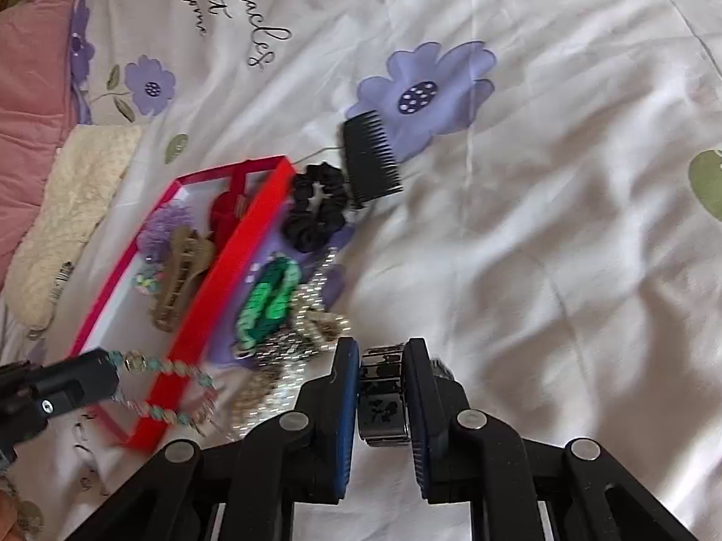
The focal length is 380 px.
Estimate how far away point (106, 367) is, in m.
0.13
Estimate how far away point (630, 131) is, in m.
0.21
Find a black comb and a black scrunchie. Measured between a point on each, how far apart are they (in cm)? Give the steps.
Black comb: pixel (370, 163), depth: about 33.6 cm
Black scrunchie: pixel (309, 230), depth: about 29.0 cm
Offset in the image plane: about 7.9 cm
Depth offset = 33.6 - 29.0 = 4.6 cm
Total distance = sqrt(offset in the image plane^2 + depth offset^2) = sqrt(7.9^2 + 4.6^2) = 9.1 cm
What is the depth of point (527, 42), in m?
0.30
